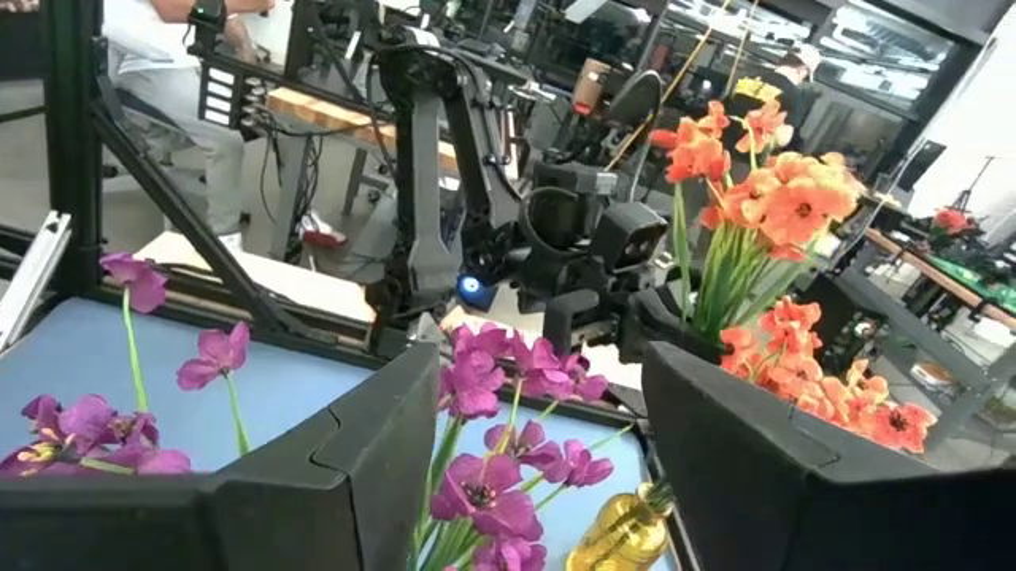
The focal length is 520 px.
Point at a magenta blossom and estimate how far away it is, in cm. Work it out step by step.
Position in the image: (135, 275)
Opposite edges: (119, 252), (158, 305)
Apparent size = sqrt((158 - 119)^2 + (305 - 252)^2) = 66 px
Physical size ≈ 3.0 cm
Depth = focal length * physical size / apparent size = 520 * 3.0 / 66 = 23.6 cm
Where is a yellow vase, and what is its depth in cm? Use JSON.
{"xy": [623, 546], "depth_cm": 45.1}
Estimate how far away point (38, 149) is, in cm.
234.9
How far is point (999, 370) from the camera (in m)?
2.491
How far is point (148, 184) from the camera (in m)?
0.539
